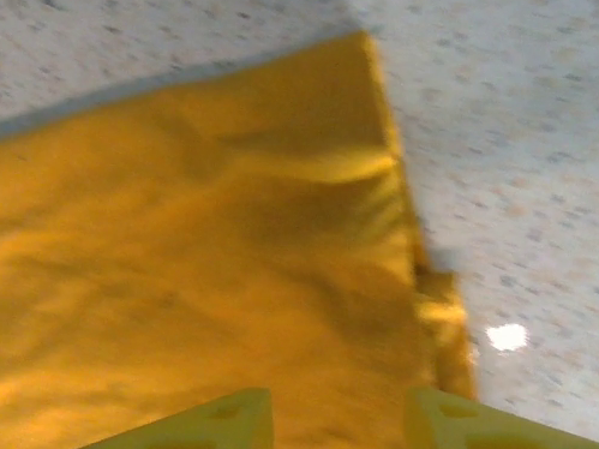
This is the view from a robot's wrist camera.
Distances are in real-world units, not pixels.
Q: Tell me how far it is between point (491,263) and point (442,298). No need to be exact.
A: 19 mm
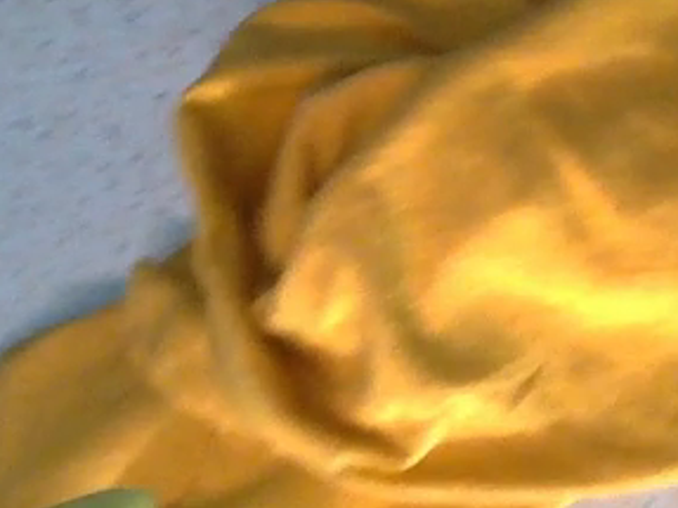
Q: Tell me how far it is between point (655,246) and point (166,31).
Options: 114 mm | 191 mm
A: 191 mm
